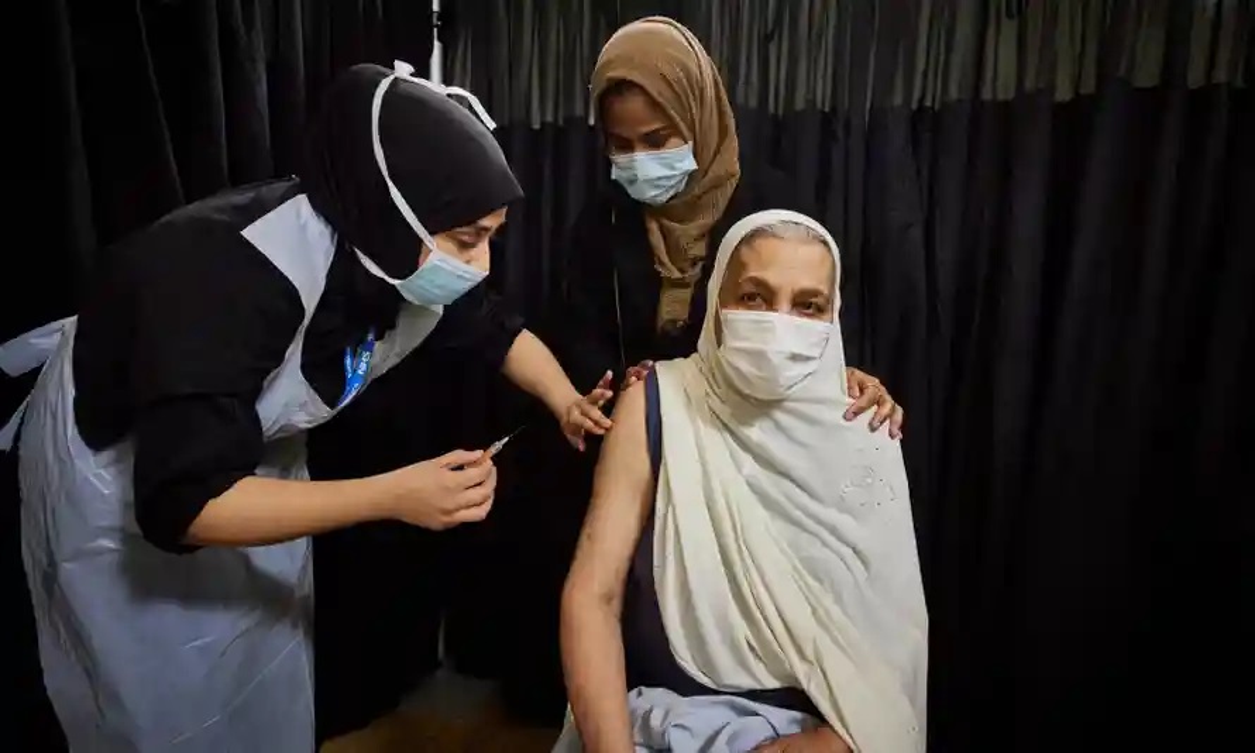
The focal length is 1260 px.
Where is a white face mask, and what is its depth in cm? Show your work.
Pixel: (770, 351)
Edge pixels: (719, 354), (827, 346)
Size in pixels = √((827 − 719)² + (354 − 346)²) = 108 px
Actual size ≈ 12.1 cm
Depth = focal length × actual size / size in pixels = 1260 × 12.1 / 108 = 141.2 cm
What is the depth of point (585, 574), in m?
1.429
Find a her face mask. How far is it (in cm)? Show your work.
Pixel: (432, 278)
Edge pixels: (363, 265), (481, 281)
Size in pixels = √((481 − 363)² + (281 − 265)²) = 119 px
Actual size ≈ 12.6 cm
Depth = focal length × actual size / size in pixels = 1260 × 12.6 / 119 = 133.4 cm
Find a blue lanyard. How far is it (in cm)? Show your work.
Pixel: (357, 368)
Edge pixels: (343, 406), (372, 329)
Size in pixels = √((372 − 343)² + (406 − 329)²) = 82 px
Actual size ≈ 9.4 cm
Depth = focal length × actual size / size in pixels = 1260 × 9.4 / 82 = 144.4 cm
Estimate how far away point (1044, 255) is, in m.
1.798
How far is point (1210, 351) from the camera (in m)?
1.698
